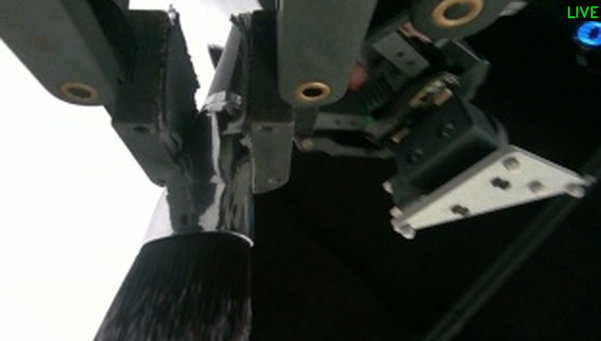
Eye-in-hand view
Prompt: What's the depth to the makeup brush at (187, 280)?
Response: Approx. 0.064 metres.

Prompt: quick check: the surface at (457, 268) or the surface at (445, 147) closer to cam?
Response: The surface at (445, 147).

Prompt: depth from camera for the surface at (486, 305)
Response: Approx. 0.889 metres.

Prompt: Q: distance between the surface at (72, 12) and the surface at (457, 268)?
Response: Approx. 1.062 metres.

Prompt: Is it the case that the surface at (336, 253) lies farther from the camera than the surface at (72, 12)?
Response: Yes.

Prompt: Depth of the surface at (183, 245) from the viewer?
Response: Approx. 0.069 metres.

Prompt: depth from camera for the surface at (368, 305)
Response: Approx. 1.072 metres.

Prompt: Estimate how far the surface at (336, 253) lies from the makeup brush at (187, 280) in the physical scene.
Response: Approx. 1.105 metres.

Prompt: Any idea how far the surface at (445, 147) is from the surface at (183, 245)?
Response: Approx. 0.167 metres.

